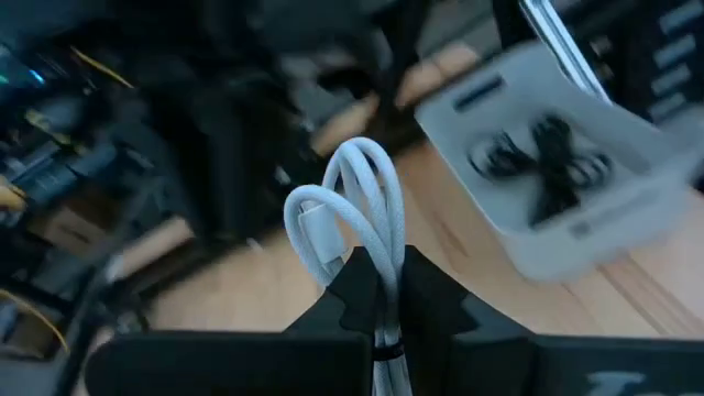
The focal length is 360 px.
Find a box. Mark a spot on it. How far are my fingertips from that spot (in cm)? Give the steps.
Where the fingertips would meet: at (387, 264), depth ≈ 11.0 cm
Box: at (519, 89), depth ≈ 36.6 cm
Forward = object depth - fingertip depth = 36.6 - 11.0 = 25.6 cm
Right of the fingertips ≈ 16.0 cm
Down from the fingertips ≈ -13.5 cm
Distance = √(forward² + right² + down²) = √(25.6² + 16.0² + (-13.5)²) = 33.1 cm
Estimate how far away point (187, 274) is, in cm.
53.1
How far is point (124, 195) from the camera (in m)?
3.387
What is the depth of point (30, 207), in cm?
169.2
